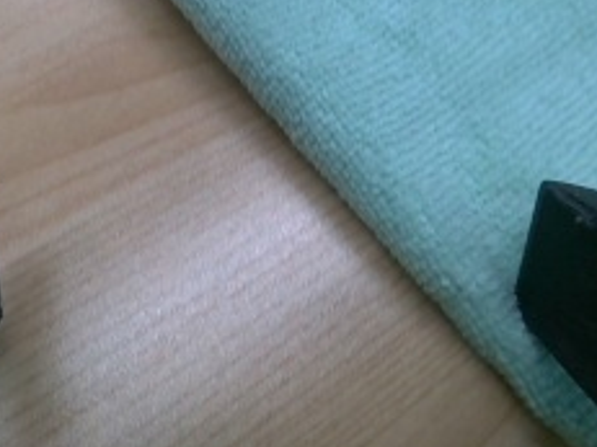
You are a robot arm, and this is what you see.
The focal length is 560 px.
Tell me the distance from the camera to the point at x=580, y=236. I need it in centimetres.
8.2
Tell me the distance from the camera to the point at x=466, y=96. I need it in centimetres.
10.8
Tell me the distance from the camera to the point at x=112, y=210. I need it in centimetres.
10.7
